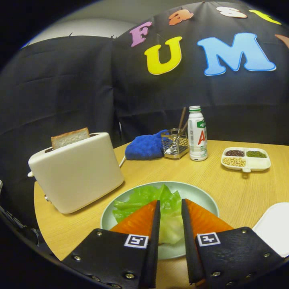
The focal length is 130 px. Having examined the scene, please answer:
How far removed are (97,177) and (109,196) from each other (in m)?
0.069

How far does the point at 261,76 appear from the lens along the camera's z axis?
312 millimetres

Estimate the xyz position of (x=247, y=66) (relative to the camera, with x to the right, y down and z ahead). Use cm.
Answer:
(41.6, -41.1, 33.9)

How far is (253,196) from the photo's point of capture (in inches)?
7.20

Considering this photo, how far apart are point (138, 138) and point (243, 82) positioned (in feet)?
1.887

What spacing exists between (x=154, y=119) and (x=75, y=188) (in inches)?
28.16

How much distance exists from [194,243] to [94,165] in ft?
0.893

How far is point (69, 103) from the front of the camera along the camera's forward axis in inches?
36.42

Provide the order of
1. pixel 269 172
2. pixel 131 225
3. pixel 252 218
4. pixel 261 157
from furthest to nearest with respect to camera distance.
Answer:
pixel 261 157 > pixel 269 172 > pixel 252 218 > pixel 131 225

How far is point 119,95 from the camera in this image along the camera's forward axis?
1.058m

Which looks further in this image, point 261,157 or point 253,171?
point 261,157

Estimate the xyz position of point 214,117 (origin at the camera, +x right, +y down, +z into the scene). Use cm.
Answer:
(33.3, -15.8, 56.6)

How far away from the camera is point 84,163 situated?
268mm

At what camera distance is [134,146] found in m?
0.543

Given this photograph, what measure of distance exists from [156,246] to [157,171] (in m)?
0.351

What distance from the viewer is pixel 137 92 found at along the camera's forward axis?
89.7 centimetres

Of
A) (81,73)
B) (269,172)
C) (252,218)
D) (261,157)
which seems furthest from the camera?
(81,73)

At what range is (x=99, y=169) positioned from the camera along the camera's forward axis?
0.294 meters

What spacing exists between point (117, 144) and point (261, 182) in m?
1.204

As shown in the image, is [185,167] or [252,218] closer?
[252,218]

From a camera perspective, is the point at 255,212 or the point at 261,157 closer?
the point at 255,212

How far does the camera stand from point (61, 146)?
0.968 feet

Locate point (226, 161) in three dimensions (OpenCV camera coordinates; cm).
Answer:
(24.2, 5.9, 33.4)
